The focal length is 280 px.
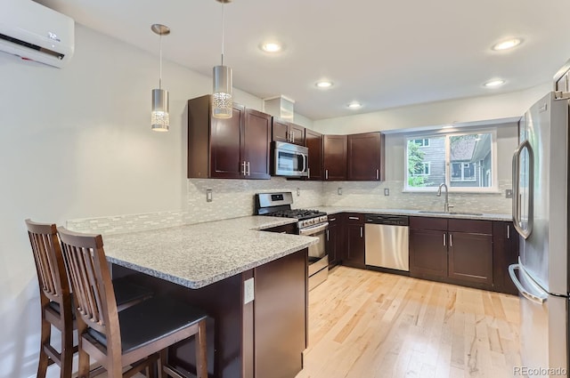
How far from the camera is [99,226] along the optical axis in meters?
2.09

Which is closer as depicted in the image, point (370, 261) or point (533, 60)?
point (533, 60)

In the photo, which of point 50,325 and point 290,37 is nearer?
point 50,325

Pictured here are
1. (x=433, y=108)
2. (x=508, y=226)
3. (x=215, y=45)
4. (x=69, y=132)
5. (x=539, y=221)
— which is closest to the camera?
(x=539, y=221)

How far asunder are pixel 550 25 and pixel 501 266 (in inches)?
99.7

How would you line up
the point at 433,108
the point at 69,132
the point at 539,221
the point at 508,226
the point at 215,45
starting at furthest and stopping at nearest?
the point at 433,108
the point at 508,226
the point at 215,45
the point at 69,132
the point at 539,221

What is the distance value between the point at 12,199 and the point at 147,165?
2.93 ft

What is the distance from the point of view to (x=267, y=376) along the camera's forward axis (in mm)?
1582

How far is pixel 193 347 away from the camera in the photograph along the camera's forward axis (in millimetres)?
1576

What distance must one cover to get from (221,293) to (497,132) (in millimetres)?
4239

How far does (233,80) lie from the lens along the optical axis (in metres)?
3.10

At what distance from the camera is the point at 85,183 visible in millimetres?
2029

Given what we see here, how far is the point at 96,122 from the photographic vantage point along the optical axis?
6.86ft

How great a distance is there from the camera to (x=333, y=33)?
214cm

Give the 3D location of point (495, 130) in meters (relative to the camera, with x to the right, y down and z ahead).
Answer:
(2.91, -0.81, 3.81)

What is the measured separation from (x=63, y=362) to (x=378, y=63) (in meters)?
3.22

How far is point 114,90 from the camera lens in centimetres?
218

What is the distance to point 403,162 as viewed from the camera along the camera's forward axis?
4.46m

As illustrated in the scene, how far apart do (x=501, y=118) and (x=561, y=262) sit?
109 inches

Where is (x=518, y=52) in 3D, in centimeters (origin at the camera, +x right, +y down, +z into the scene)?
(207, -121, 244)

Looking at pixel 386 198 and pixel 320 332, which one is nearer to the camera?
pixel 320 332

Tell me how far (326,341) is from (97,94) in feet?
8.74

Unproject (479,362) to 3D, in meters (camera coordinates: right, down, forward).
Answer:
(1.41, 1.26, 1.99)
